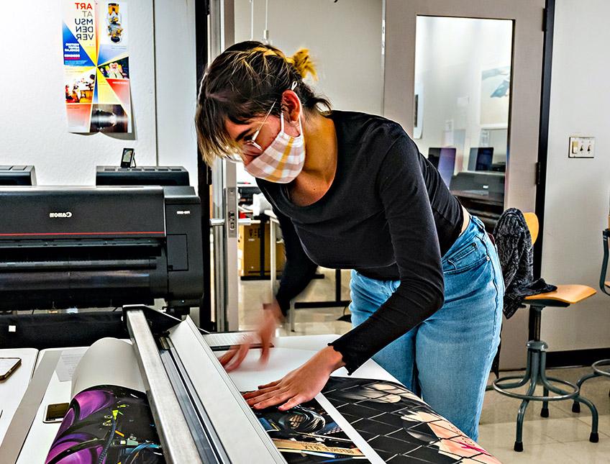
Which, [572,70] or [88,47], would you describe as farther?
[572,70]

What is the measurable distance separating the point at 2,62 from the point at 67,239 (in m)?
1.20

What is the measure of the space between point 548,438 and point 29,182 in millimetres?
2292

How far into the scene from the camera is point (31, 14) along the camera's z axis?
2.48 metres

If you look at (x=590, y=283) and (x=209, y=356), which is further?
(x=590, y=283)

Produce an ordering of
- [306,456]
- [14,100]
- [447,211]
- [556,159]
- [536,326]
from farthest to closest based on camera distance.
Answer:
[556,159]
[536,326]
[14,100]
[447,211]
[306,456]

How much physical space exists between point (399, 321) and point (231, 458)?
1.39 ft

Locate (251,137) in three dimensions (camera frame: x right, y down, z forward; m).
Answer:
(-0.10, -0.17, 1.14)

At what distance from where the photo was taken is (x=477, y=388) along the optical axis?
52.9 inches

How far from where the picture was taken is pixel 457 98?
3.36 meters

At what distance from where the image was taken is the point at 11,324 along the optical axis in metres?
1.47

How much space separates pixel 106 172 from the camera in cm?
198

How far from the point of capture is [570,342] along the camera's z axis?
3.64m

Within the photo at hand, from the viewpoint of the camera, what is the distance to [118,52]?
8.39ft

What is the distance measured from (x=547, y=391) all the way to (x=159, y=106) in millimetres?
2287

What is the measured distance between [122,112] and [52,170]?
369 mm

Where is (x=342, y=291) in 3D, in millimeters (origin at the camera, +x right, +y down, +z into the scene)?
(325, 514, 5402)

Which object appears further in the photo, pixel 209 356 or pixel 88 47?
pixel 88 47

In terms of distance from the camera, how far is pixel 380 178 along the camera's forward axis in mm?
1111

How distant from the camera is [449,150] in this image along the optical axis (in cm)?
340

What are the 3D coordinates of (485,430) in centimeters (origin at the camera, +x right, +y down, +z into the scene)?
(81, 88, 280)

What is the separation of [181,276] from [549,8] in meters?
2.69

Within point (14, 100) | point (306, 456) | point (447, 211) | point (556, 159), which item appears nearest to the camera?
point (306, 456)
